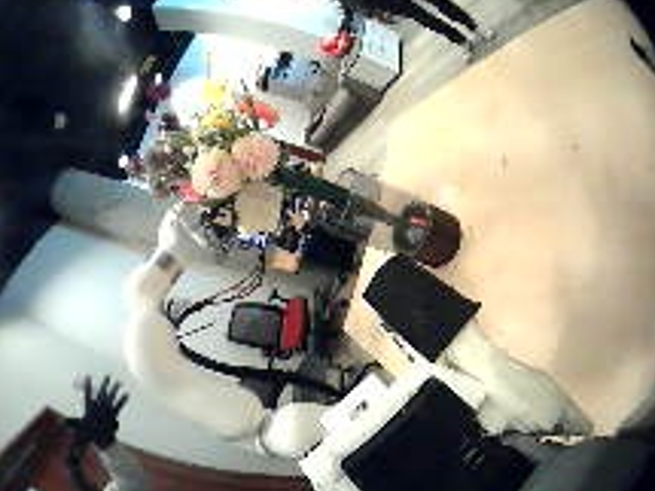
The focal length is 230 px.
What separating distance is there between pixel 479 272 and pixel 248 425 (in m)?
0.47

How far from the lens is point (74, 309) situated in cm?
116.8

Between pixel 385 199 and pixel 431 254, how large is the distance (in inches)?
5.75

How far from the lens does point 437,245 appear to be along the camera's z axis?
41.4 cm

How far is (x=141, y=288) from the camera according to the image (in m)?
0.34

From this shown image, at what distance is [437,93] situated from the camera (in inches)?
22.25

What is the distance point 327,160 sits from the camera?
4228 millimetres

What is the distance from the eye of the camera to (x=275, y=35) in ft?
8.05

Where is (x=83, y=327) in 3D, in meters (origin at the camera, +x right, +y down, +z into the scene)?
(-1.909, 0.689, 1.121)

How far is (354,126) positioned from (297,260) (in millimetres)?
2771

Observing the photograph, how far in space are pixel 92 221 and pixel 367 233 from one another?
3170mm

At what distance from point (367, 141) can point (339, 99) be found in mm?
704

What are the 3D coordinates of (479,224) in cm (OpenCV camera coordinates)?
(28.7, -3.9, 39.8)

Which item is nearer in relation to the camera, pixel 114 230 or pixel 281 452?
pixel 281 452

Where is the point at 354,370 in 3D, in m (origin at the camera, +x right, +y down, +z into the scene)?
(0.250, 1.001, 1.740)

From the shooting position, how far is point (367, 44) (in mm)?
2059

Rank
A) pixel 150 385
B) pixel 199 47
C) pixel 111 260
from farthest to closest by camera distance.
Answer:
pixel 199 47 → pixel 111 260 → pixel 150 385

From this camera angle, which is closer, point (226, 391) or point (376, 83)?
point (226, 391)

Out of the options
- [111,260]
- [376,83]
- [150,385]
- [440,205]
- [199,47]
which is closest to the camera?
[150,385]

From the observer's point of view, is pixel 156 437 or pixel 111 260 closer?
pixel 156 437

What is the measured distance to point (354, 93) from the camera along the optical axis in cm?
259.8

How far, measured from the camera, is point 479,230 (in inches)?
15.59

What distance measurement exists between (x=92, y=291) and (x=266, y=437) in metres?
2.32
